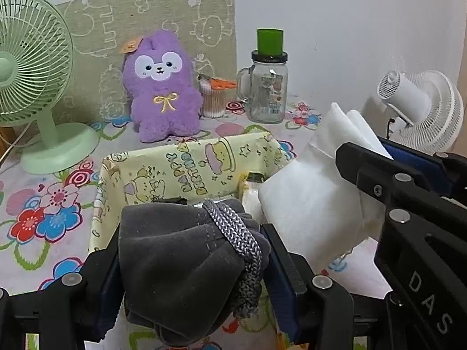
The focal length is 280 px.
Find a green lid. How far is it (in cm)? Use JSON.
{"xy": [270, 40], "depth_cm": 46.5}
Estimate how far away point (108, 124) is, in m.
0.60
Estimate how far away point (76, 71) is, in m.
0.55
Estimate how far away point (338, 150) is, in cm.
12.6
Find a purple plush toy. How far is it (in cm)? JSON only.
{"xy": [158, 70], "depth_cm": 49.2}
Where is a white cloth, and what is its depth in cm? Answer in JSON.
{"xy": [320, 213], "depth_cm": 14.1}
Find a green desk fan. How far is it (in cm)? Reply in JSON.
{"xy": [9, 50], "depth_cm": 29.5}
